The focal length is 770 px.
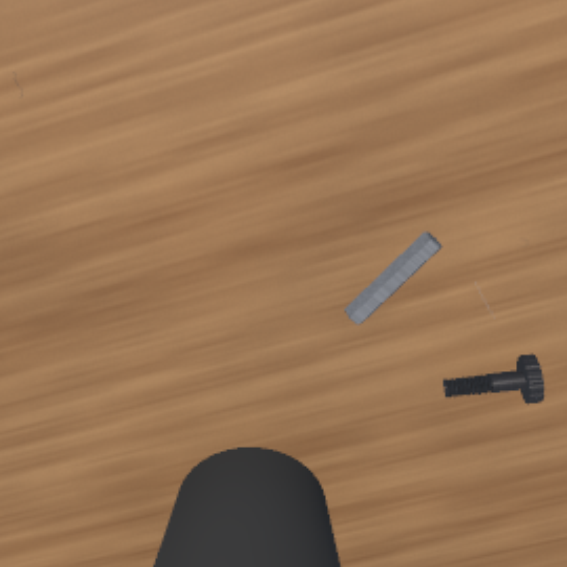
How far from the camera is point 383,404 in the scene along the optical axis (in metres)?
0.245

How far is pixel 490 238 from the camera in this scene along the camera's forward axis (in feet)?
0.723

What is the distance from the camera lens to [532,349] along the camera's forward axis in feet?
0.776

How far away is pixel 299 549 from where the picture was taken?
0.212 metres

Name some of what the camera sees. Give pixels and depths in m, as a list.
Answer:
- bolt (500, 381): 0.230 m

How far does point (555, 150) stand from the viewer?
0.686ft
